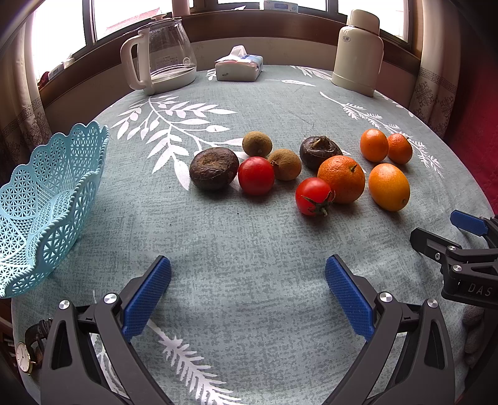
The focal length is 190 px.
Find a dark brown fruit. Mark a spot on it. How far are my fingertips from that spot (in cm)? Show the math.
Where the fingertips would meet: at (246, 254), depth ≈ 13.1 cm
Dark brown fruit: at (215, 166), depth ≈ 14.2 cm
Ahead = object depth − fingertip depth = 14.2 − 13.1 = 1.1 cm
Right of the fingertips ≈ -2.4 cm
Down from the fingertips ≈ -6.3 cm
Total distance = √(ahead² + right² + down²) = √(1.1² + (-2.4)² + (-6.3)²) = 6.8 cm
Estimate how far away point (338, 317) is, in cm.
8.9
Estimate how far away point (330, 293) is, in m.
0.098
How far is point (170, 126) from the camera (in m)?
0.233
